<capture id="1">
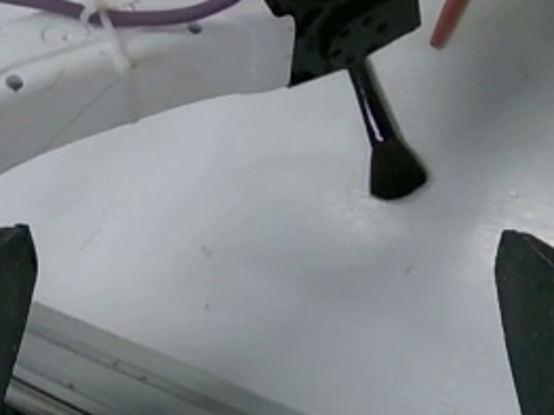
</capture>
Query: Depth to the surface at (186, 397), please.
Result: 615 millimeters.
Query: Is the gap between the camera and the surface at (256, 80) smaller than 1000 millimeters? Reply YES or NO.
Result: YES.
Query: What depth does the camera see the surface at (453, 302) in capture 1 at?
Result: 511 millimeters.
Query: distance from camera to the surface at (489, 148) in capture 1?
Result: 514 millimeters.
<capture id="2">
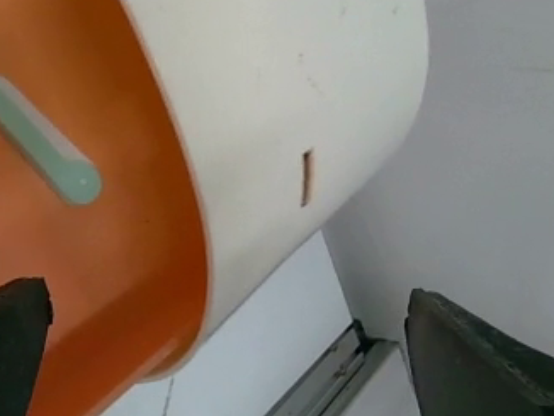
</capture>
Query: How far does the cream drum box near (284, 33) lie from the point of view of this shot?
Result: 215 millimeters.
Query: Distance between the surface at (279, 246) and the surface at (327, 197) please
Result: 31 millimeters.
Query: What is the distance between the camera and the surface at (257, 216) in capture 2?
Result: 213 millimeters.
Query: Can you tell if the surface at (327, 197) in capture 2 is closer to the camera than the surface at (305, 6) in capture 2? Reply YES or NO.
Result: NO.
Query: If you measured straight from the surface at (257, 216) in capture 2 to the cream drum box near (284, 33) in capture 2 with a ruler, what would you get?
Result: 59 millimeters.
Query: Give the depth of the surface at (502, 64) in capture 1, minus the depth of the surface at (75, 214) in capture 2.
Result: 286 millimeters.
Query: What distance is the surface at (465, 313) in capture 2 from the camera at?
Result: 125 millimeters.
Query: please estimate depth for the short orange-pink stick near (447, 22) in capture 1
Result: 541 millimeters.
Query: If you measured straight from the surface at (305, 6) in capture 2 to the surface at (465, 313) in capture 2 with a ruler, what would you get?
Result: 136 millimeters.
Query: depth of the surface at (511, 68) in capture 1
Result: 514 millimeters.
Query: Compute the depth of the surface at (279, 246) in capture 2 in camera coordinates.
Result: 241 millimeters.
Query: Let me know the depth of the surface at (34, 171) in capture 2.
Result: 223 millimeters.
